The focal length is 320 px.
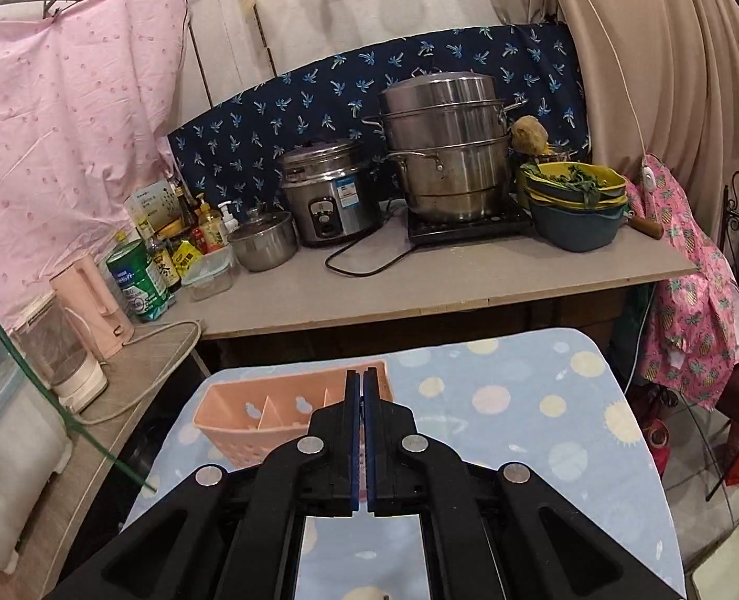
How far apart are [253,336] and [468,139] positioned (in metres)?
0.599

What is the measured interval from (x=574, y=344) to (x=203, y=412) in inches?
19.23

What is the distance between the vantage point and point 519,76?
73.4 centimetres

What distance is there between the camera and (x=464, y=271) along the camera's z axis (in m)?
0.596

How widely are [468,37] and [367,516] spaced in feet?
3.723

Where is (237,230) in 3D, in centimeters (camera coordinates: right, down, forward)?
(-36.0, -19.1, 82.3)

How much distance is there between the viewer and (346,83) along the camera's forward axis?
32.68 inches

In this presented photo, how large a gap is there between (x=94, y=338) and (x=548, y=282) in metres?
0.945

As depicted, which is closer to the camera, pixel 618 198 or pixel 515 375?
pixel 515 375

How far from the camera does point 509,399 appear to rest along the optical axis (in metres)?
0.370

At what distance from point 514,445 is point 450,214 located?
19.81 inches

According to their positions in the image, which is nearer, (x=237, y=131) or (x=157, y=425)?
(x=157, y=425)

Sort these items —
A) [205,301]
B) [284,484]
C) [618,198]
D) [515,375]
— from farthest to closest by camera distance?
[205,301] → [618,198] → [515,375] → [284,484]

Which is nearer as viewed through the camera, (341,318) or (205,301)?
(341,318)

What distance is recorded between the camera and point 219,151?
999 mm

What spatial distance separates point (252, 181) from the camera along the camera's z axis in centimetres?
107.3

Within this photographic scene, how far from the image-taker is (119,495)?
1.526 ft

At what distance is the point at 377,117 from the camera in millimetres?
886

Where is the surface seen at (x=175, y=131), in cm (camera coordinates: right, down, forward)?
(-72.5, -63.7, 94.5)

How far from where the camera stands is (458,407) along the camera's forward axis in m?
0.384

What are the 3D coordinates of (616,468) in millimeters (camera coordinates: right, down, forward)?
(265, 179, 236)

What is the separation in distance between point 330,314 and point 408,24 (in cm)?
98.7

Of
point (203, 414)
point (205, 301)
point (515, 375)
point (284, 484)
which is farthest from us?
point (205, 301)
